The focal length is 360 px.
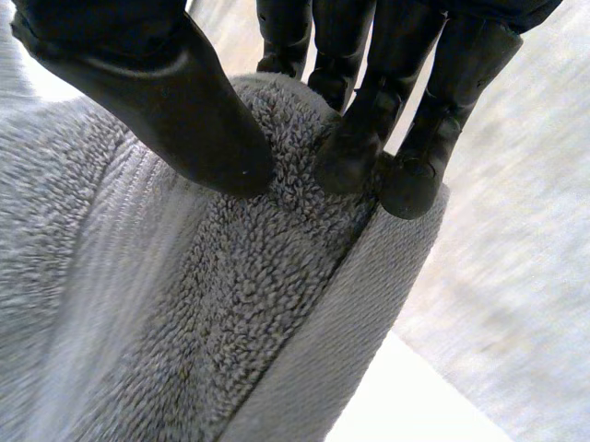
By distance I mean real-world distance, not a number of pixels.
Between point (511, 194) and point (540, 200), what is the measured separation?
0.131 feet

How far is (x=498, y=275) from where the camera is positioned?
0.58 meters

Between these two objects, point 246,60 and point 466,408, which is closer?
point 466,408

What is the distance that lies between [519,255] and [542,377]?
19.1 cm

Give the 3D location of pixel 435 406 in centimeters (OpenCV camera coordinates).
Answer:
(23.0, 30.2, 57.7)

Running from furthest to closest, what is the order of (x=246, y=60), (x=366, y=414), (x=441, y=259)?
1. (x=246, y=60)
2. (x=441, y=259)
3. (x=366, y=414)

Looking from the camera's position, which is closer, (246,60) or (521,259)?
(521,259)

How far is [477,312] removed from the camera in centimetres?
60.2

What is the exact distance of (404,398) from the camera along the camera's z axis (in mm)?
560

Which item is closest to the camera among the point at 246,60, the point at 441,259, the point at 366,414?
the point at 366,414

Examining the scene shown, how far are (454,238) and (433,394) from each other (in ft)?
0.87

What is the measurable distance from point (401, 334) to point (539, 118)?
42.7 centimetres

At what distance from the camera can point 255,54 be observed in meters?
0.82

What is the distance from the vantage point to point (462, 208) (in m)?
0.61

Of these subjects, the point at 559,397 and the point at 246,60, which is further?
the point at 246,60

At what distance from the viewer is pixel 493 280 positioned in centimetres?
58.6

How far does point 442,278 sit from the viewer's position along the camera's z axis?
630 millimetres

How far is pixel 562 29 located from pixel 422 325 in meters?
0.51

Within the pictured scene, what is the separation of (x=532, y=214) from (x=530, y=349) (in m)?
0.21

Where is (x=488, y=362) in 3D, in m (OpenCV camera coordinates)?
(0.326, 0.240, 0.597)

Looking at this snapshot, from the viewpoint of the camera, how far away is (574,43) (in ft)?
1.69

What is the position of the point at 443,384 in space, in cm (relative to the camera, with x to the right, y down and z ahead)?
(26.8, 29.4, 63.5)

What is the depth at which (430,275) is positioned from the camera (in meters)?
0.64
